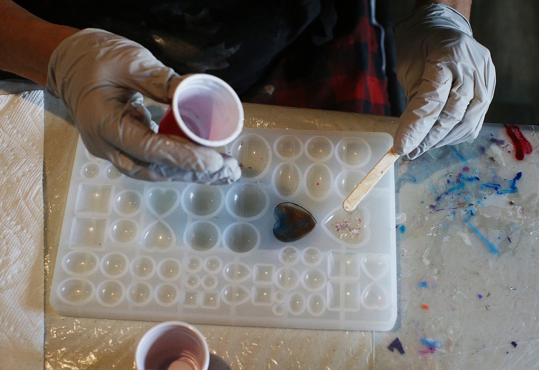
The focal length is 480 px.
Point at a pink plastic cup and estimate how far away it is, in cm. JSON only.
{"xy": [204, 111], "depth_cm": 38.0}
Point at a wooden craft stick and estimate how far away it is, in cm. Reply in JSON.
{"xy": [370, 180], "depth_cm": 46.0}
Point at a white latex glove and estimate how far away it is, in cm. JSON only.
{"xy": [123, 113], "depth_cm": 38.1}
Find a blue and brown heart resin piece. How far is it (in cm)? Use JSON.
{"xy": [292, 222], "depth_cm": 47.0}
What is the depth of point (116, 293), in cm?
46.4
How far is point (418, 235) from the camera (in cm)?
49.6
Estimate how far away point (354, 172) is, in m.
0.50
